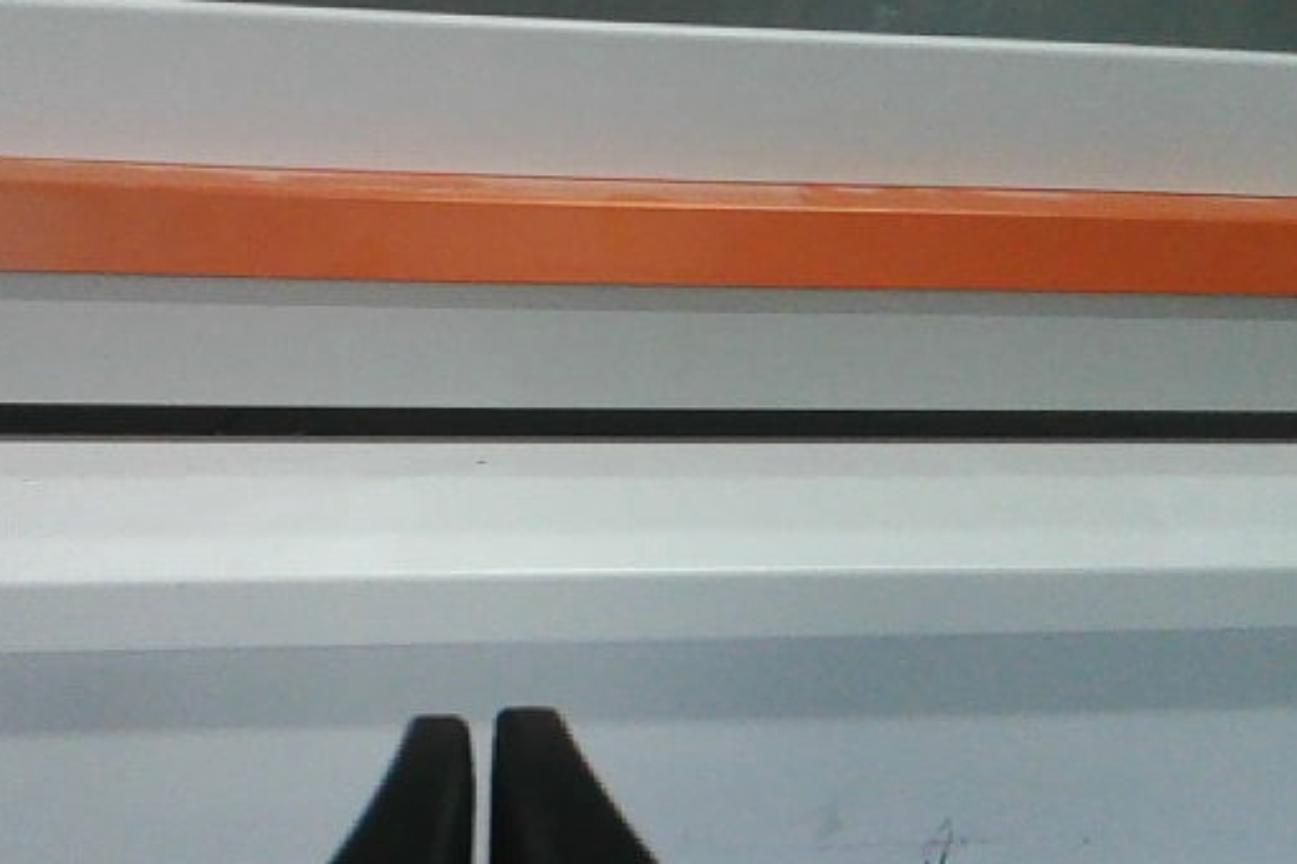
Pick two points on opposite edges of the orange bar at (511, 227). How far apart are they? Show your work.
Physical size ≈ 2.5 cm
Opposite edges: (510, 282), (513, 180)
Size in the image = √((513 - 510)² + (282 - 180)²) = 102 px
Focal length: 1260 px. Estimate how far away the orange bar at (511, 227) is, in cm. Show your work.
Depth = focal length × physical size / size in the image = 1260 × 2.5 / 102 = 30.9 cm
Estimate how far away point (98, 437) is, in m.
0.33
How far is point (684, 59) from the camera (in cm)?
30.5
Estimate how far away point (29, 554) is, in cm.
28.7
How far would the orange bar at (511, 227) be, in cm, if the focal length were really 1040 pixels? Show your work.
Depth = focal length × physical size / size in the image = 1040 × 2.5 / 102 = 25.5 cm
